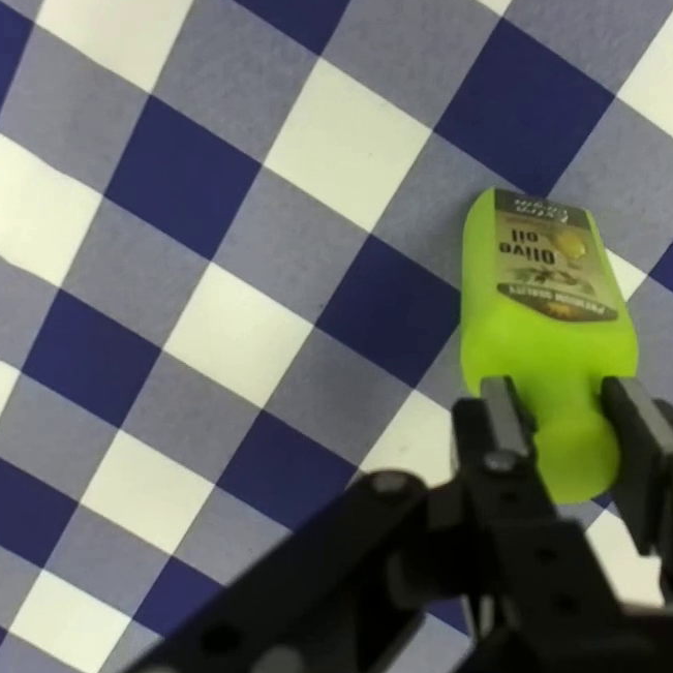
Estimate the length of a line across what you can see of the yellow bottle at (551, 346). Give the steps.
Actual size ≈ 4.1 cm
Endpoints: (461, 346), (637, 346)
Apparent size = 637 - 461 = 176 px
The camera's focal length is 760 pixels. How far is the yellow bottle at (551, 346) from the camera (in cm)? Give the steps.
Depth = focal length · actual size / apparent size = 760 · 4.1 / 176 = 17.7 cm
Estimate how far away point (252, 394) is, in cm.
28.6
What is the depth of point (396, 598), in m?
0.119
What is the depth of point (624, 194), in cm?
24.7
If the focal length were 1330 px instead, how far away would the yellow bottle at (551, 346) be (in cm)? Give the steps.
Depth = focal length · actual size / apparent size = 1330 · 4.1 / 176 = 31.0 cm
